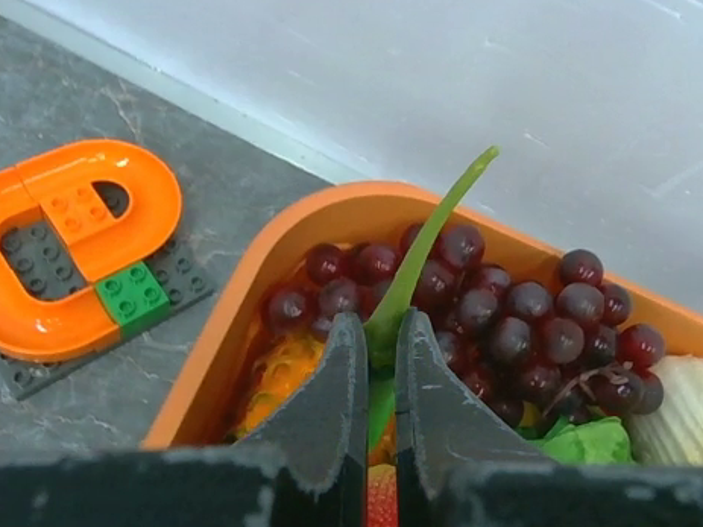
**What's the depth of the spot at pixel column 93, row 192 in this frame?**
41.9 cm

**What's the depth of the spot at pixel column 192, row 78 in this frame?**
51.3 cm

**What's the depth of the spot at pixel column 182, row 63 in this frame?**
51.0 cm

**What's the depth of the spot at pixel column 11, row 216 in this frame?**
40.6 cm

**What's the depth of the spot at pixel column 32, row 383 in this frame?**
38.4 cm

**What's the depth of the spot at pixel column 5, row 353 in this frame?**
37.7 cm

